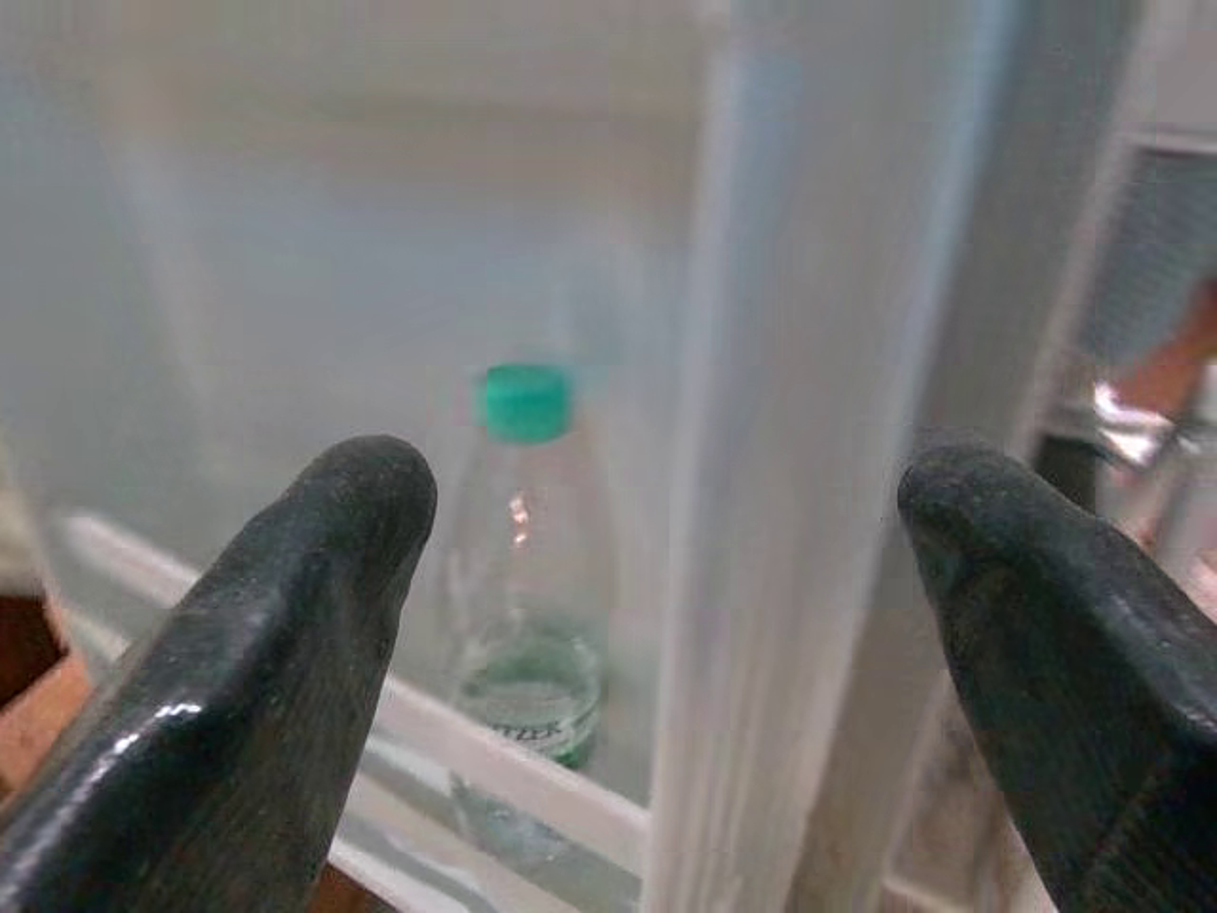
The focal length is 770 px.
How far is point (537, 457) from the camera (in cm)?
25.2
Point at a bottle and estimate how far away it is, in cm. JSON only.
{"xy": [529, 560], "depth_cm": 26.4}
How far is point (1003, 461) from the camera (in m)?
0.09
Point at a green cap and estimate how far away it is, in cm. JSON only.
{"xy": [525, 398], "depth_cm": 23.2}
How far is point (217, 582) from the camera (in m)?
0.07
